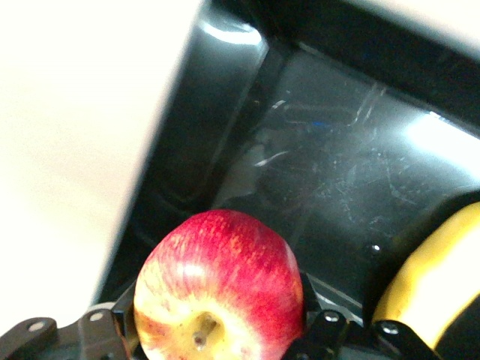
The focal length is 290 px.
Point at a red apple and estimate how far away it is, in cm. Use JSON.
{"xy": [217, 277], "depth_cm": 11.0}
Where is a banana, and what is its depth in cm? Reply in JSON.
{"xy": [427, 277], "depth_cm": 19.1}
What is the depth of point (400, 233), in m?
0.223
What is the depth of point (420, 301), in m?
0.192
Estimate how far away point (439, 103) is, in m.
0.187
